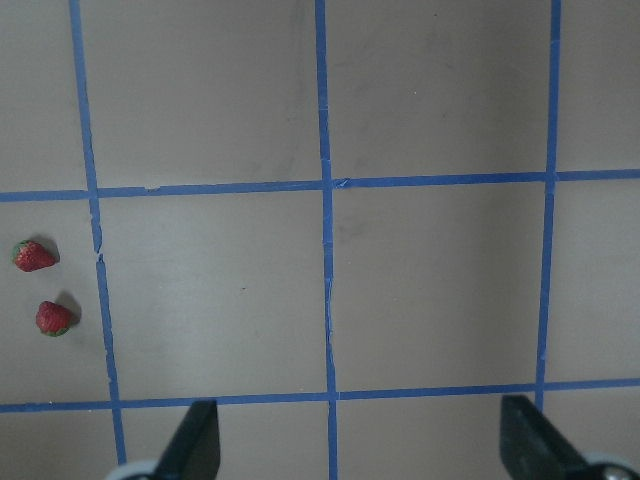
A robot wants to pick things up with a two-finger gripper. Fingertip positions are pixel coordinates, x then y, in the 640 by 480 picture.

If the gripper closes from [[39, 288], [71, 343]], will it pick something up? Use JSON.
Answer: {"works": true}

